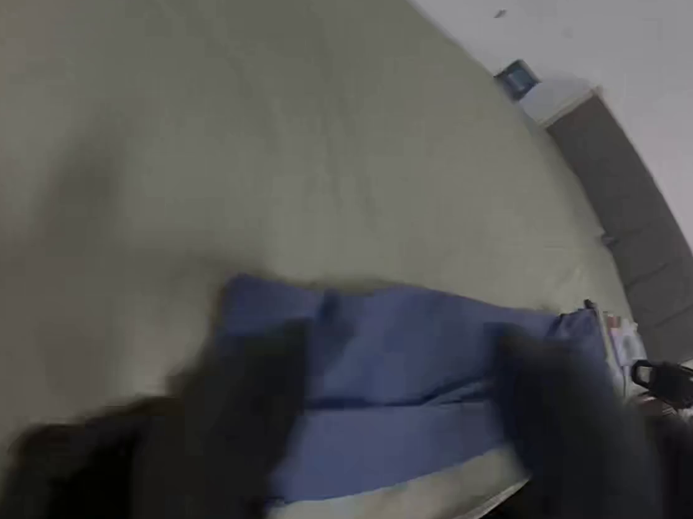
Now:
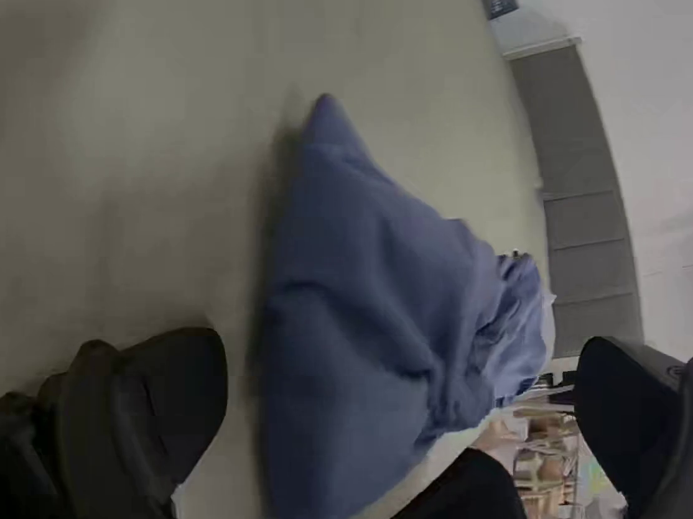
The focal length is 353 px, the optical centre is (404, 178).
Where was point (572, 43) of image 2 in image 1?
[595, 93]
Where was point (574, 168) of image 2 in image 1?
[626, 207]
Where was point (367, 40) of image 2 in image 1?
[445, 233]
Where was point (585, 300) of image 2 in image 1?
[664, 318]
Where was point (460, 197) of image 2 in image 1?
[521, 286]
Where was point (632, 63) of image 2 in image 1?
[654, 84]
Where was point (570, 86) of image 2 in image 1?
[603, 134]
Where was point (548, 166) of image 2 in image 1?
[604, 213]
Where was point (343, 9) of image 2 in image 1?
[429, 226]
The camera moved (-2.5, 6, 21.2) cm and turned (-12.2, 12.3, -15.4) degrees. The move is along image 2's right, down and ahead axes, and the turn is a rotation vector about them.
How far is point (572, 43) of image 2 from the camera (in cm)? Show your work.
In image 1: (595, 93)
Lens distortion: too large to triangulate
Depth ≈ 126.7 cm
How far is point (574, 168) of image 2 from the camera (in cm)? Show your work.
In image 1: (626, 207)
Lens distortion: too large to triangulate
Depth ≈ 106.5 cm
